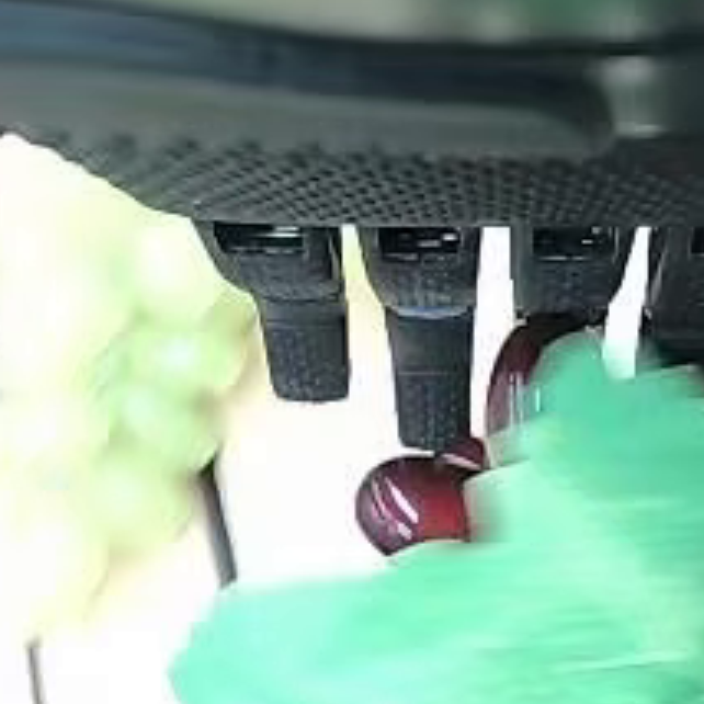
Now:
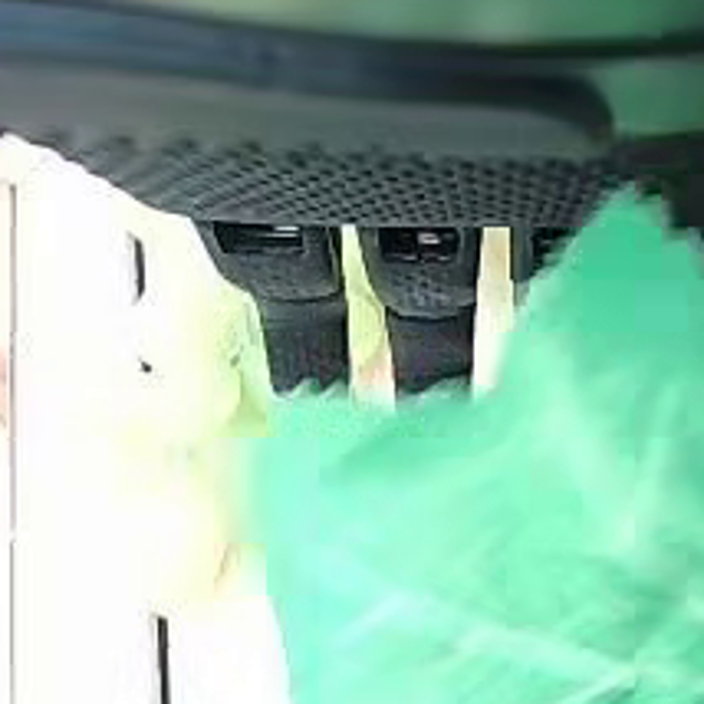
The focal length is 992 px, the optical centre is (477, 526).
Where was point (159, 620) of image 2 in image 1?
[29, 646]
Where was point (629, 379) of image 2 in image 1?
moved
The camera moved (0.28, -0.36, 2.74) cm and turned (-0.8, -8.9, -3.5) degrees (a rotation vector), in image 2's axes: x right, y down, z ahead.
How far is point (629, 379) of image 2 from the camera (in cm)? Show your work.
Same point in image 1: it moved, so can't triangulate
Depth by eye ≈ 8.8 cm
